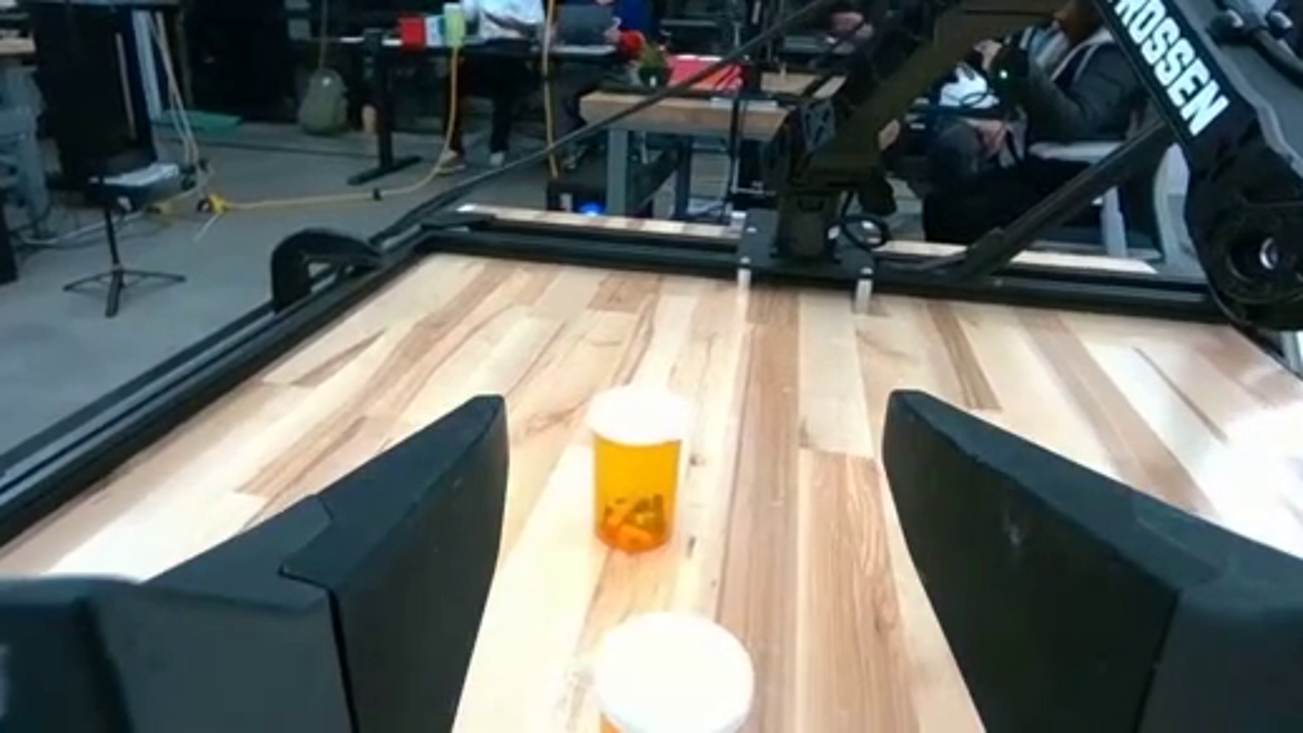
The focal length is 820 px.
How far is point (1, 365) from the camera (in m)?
2.37
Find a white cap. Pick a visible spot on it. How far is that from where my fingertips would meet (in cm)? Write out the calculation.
Where the fingertips would meet: at (707, 432), depth ≈ 11.0 cm
White cap: at (671, 668), depth ≈ 23.1 cm
Ahead = object depth - fingertip depth = 23.1 - 11.0 = 12.1 cm
Right of the fingertips ≈ 0.1 cm
Down from the fingertips ≈ 8.9 cm
Total distance = √(ahead² + right² + down²) = √(12.1² + 0.1² + 8.9²) = 15.0 cm
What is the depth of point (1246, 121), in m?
0.31
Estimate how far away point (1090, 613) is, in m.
0.07
